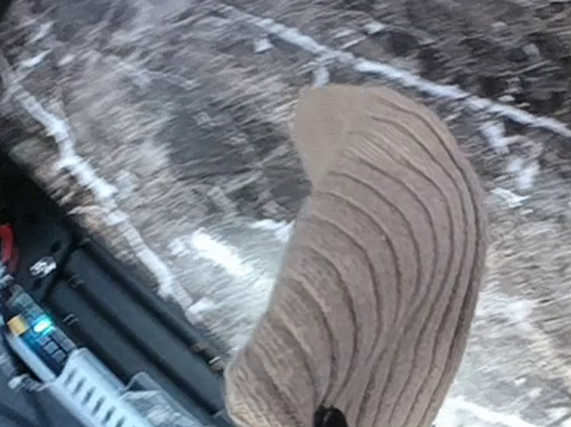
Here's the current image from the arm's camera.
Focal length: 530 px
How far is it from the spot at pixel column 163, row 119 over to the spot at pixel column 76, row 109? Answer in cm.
That's roughly 8.1 centimetres.
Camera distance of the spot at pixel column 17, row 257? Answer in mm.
385 millimetres or so.
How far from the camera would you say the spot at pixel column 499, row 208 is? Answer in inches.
11.1 inches from the camera.
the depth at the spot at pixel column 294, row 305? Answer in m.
0.097 metres from the camera.
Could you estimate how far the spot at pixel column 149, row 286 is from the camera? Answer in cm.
Maybe 35.3 centimetres.
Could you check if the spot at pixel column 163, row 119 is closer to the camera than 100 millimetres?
nope
